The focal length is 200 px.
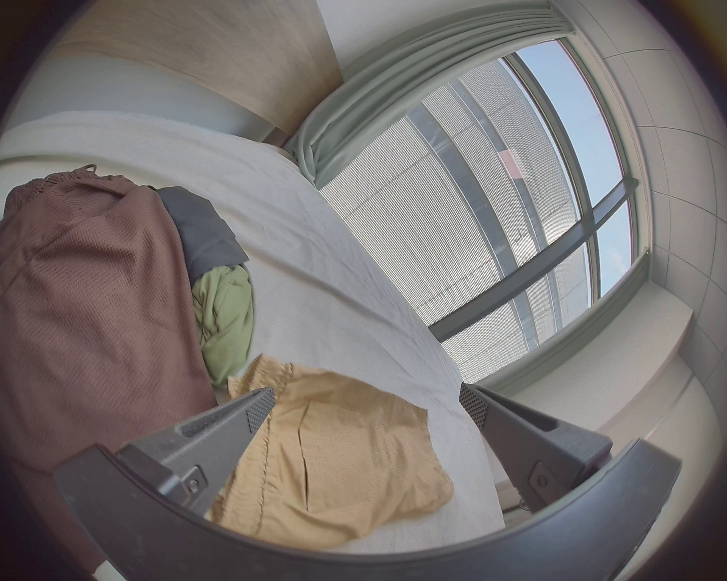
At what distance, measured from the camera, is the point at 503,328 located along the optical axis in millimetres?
1375

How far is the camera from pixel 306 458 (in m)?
0.153

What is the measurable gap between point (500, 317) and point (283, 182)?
5.418 ft

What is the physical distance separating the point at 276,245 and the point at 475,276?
134.1 centimetres

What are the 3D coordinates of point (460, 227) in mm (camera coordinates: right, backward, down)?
(618, -1135, -406)

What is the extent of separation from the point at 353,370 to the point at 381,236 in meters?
0.978

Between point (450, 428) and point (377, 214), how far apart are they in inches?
44.38

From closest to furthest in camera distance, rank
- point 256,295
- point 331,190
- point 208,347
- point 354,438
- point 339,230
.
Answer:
point 208,347 → point 354,438 → point 256,295 → point 339,230 → point 331,190

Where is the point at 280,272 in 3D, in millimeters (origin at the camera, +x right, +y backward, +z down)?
(-153, -348, -35)

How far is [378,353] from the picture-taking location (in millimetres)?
485

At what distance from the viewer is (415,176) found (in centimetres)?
100.7

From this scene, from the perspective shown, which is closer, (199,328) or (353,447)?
(199,328)

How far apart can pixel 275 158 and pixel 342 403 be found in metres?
0.873

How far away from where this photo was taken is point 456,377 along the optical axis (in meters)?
1.199

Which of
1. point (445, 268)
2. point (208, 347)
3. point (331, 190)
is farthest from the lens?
point (445, 268)

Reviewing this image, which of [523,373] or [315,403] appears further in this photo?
[523,373]

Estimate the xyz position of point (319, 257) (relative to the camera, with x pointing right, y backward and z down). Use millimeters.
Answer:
(-118, -515, -91)

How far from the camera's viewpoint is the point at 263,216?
39.3cm

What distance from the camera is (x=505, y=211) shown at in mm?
1063

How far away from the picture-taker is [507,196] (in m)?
1.017

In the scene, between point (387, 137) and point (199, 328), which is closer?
point (199, 328)

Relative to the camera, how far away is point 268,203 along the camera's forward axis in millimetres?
440

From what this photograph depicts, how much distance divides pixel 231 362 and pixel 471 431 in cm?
110.8
